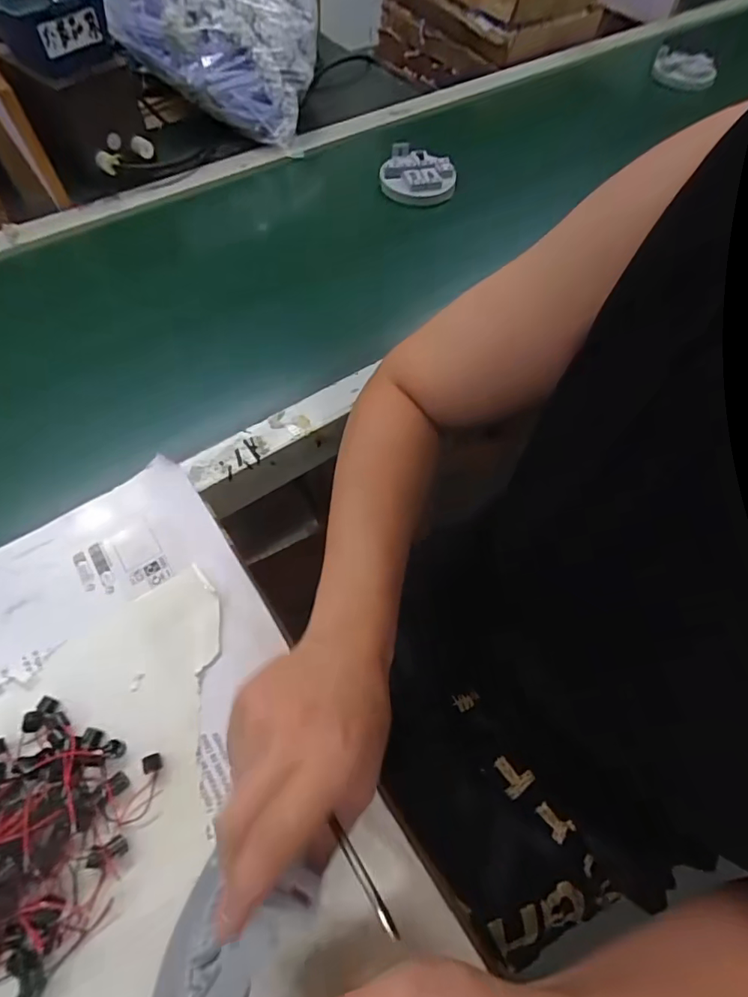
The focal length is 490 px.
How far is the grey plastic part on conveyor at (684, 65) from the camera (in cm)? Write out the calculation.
Edges: (652, 63), (716, 76)
Actual size ≈ 11.6 cm
Apparent size = √((716 - 652)² + (76 - 63)²) = 65 px
Distance = focal length × actual size / apparent size = 490 × 11.6 / 65 = 87.4 cm
